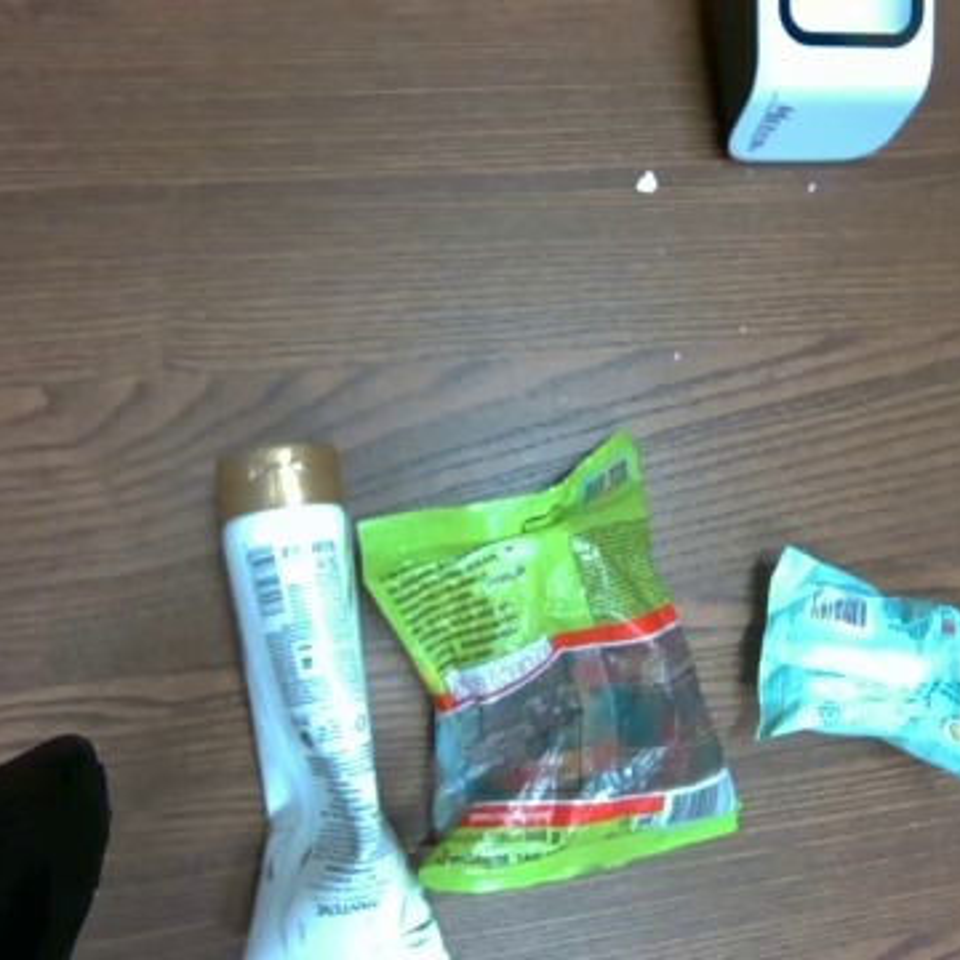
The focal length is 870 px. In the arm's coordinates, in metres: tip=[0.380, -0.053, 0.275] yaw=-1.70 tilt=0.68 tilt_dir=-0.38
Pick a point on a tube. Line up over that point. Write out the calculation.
Tube: at (342, 905)
Where the gripper would land: (410, 686)
Offset right in the image ≈ -0.023 m
Offset up in the image ≈ -0.073 m
Image right, in the arm's axes = (cos(yaw), sin(yaw)) = (cos(-1.70), sin(-1.70)) = (-0.129, -0.992)
Image up, in the arm's axes = (-sin(yaw), cos(yaw)) = (0.992, -0.129)
Move = offset right × image right + offset up × image up = -0.023 × (-0.129, -0.992) + (-0.073) × (0.992, -0.129) = (-0.069, 0.032) m
Target = tip + move = (0.380, -0.053) + (-0.069, 0.032) = (0.311, -0.021) m
Length of the move = √((-0.069)² + 0.032²) = 0.076 m
Lined up to begin with (within 0.02 m)? 0.076 ≥ 0.02, so no
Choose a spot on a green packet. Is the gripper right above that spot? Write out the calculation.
Green packet: at (585, 785)
Where the gripper would land: (410, 686)
Offset right in the image ≈ 0.069 m
Offset up in the image ≈ -0.036 m
Image right, in the arm's axes = (cos(yaw), sin(yaw)) = (cos(-1.70), sin(-1.70)) = (-0.129, -0.992)
Image up, in the arm's axes = (-sin(yaw), cos(yaw)) = (0.992, -0.129)
Move = offset right × image right + offset up × image up = 0.069 × (-0.129, -0.992) + (-0.036) × (0.992, -0.129) = (-0.045, -0.064) m
Target = tip + move = (0.380, -0.053) + (-0.045, -0.064) = (0.335, -0.117) m
Length of the move = √((-0.045)² + (-0.064)²) = 0.078 m
Lined up (within 0.02 m)? 0.078 ≥ 0.02, so no
